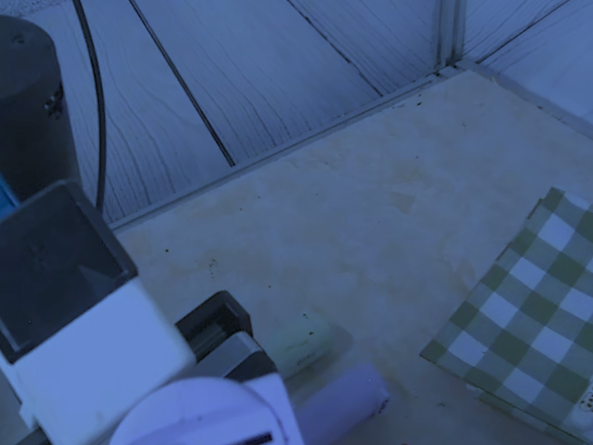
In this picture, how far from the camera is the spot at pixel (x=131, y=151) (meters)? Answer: 0.708
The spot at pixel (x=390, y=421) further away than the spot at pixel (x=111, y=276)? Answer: yes
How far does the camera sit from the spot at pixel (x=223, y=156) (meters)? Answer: 0.778
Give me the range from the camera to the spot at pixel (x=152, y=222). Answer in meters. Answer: 0.659
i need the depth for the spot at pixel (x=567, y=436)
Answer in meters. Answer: 0.424
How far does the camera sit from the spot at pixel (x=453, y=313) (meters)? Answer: 0.509
